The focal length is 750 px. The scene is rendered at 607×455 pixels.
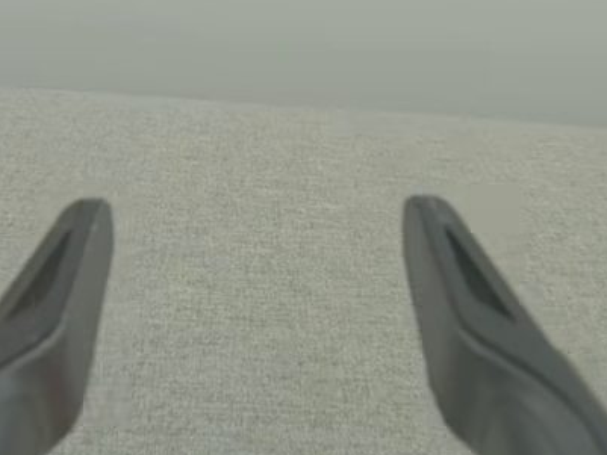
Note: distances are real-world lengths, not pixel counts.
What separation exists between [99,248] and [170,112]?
1.140ft

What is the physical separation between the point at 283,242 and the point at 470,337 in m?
0.247

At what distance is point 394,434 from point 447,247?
0.173m

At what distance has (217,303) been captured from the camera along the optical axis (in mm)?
295

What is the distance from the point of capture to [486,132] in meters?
0.454

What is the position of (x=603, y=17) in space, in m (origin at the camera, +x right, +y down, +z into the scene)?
(0.264, -0.188, 0.669)

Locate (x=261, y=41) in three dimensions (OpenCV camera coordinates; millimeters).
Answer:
(-40, -174, 675)

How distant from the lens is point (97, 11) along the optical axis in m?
0.651

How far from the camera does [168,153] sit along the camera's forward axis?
38.4cm

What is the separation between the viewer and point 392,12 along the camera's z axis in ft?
2.170

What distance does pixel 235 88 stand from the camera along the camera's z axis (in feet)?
2.310

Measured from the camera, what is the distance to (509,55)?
2.261 ft

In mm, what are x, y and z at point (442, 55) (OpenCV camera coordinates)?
(127, -161, 688)

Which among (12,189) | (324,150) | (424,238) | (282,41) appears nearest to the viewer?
(424,238)

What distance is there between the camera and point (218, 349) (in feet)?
0.907

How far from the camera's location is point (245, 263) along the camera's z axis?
0.317 m

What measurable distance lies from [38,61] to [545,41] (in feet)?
1.555

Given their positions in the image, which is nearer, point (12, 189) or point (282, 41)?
point (12, 189)

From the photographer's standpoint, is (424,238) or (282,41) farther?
(282,41)

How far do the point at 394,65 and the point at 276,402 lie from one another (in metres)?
0.492

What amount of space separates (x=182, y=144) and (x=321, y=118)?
0.093 metres

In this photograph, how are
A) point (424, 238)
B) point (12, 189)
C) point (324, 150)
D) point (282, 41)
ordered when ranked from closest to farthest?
point (424, 238) → point (12, 189) → point (324, 150) → point (282, 41)
